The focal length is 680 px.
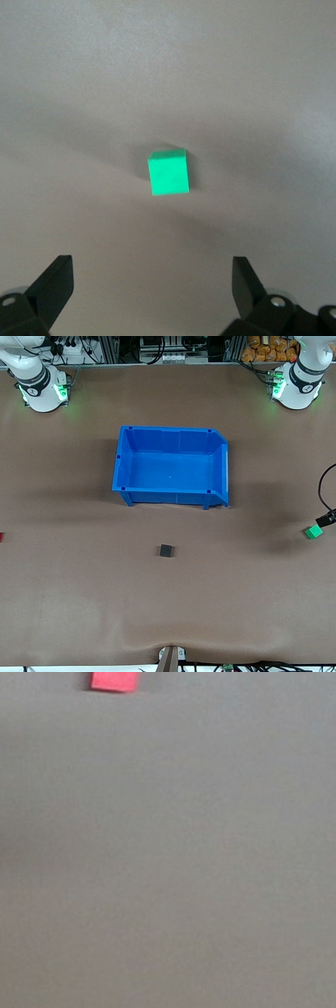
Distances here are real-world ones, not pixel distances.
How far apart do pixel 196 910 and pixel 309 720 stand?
198mm

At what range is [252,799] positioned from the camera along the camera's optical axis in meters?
0.624

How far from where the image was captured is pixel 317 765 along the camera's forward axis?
62.5 cm

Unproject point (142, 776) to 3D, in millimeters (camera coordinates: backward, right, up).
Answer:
(-600, -23, 57)

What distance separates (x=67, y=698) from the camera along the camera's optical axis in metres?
0.570

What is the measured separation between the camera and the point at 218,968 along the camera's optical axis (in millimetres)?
666

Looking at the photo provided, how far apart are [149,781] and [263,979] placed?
0.224m

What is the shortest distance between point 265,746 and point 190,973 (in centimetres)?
22.4

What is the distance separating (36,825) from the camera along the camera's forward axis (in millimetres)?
596

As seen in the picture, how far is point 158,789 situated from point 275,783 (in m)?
0.104

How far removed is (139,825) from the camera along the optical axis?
2.009 ft

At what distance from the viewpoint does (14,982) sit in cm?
63.5

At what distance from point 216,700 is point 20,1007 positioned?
337 millimetres

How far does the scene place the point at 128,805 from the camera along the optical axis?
23.84 inches

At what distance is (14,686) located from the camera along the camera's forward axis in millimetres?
559

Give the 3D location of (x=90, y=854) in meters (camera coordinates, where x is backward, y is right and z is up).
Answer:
(-0.612, -0.071, -0.013)

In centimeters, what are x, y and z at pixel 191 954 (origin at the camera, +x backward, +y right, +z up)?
(-65.7, 2.0, -10.7)
